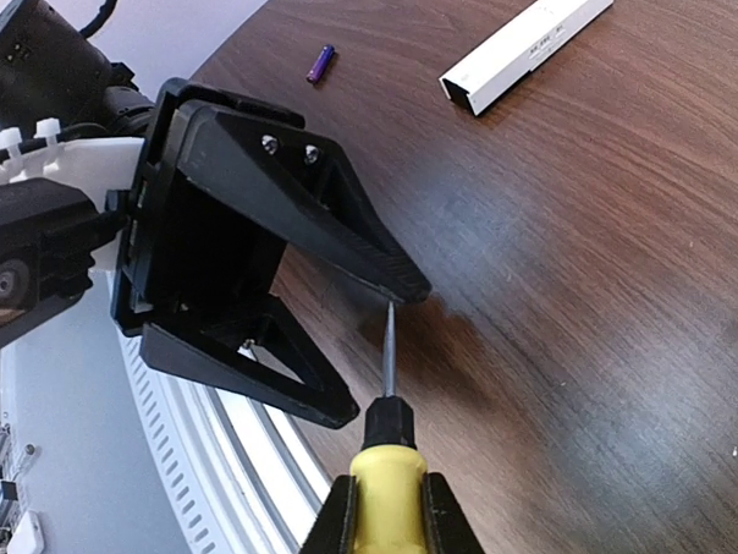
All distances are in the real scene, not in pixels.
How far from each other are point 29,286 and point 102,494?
329 millimetres

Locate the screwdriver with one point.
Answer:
(390, 347)

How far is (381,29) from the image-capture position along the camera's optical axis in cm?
32.4

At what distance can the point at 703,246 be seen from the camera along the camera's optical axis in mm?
152

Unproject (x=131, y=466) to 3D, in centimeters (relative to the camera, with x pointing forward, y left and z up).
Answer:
(28.2, 19.9, -15.7)

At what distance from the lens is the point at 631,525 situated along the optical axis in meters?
0.130

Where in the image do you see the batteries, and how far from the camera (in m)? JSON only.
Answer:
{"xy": [321, 62], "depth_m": 0.332}

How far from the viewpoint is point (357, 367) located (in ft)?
0.723

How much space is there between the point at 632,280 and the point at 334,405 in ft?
0.473

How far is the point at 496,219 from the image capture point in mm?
212

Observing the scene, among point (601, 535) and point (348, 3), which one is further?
point (348, 3)

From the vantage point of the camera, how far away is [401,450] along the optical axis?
0.089 meters

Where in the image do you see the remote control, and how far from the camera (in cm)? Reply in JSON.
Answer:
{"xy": [529, 42], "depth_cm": 21.4}

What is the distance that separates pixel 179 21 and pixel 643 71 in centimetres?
56.9

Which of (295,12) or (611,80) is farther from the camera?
(295,12)

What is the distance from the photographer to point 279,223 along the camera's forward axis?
0.107 meters

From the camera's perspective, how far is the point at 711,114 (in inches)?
6.51

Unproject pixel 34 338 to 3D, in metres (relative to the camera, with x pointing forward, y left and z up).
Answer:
(0.487, 0.510, -0.094)

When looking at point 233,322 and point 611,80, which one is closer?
point 233,322

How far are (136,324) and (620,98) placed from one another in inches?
10.81
